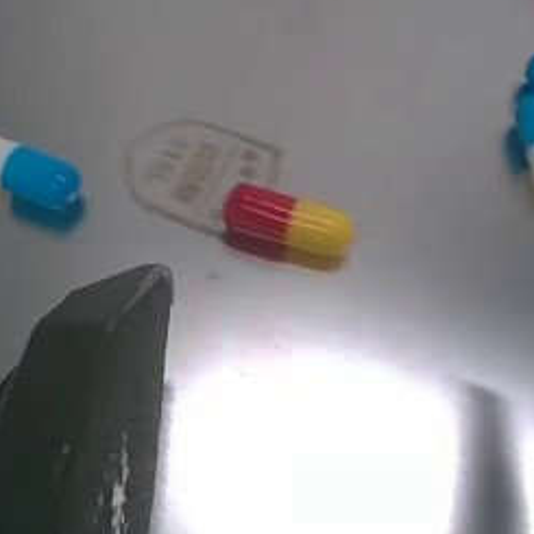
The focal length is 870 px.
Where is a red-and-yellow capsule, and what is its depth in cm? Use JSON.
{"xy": [286, 223], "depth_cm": 13.3}
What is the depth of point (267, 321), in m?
0.126
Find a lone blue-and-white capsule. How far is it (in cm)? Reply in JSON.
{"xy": [7, 168], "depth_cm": 13.4}
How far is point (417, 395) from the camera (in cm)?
12.1
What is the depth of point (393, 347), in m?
0.125
